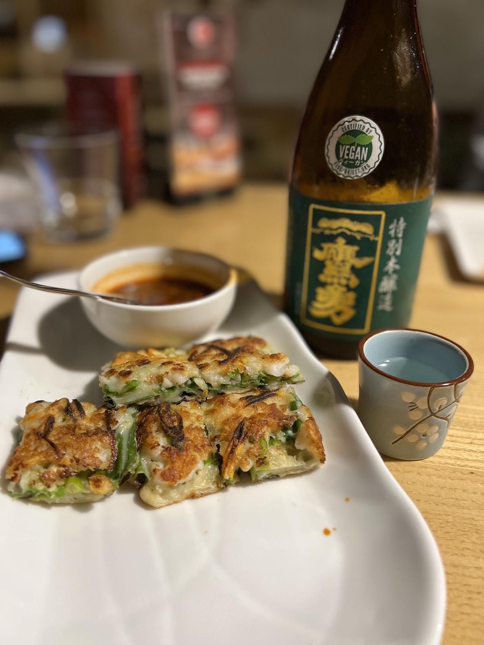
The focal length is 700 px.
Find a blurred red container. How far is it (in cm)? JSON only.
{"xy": [111, 110], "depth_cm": 63.6}
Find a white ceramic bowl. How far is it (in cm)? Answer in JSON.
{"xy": [159, 316], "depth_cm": 37.4}
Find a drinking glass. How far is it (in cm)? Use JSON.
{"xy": [74, 179], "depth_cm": 63.9}
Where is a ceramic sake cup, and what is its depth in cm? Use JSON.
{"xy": [409, 390], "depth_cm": 31.3}
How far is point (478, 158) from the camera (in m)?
0.861
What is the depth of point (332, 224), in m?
0.374
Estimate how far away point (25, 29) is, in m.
0.896
